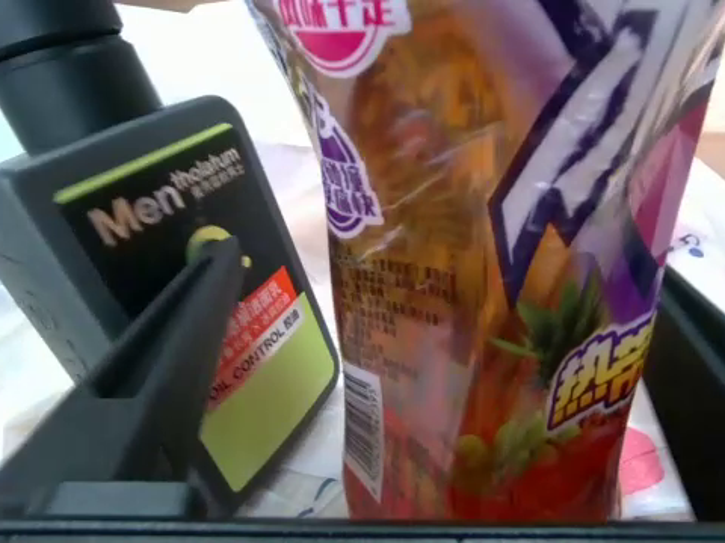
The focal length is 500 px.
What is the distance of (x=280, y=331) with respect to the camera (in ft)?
0.47

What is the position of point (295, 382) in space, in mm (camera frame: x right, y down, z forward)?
(-20, 33, 149)

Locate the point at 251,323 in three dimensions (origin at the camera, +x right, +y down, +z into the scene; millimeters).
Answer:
(-30, 14, 134)

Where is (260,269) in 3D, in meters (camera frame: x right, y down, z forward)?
(-0.028, -0.001, 0.136)

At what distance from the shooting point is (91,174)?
0.10 meters

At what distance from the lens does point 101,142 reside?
0.10 metres

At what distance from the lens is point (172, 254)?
0.378 ft

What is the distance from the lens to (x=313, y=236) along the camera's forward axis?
24.1 cm

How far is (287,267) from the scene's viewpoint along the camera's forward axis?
14.4cm

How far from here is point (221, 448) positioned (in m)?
0.13

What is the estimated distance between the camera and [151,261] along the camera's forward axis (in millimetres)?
112

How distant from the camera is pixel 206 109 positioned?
122mm

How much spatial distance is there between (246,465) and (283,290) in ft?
0.16

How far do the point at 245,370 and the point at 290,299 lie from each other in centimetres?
2.4
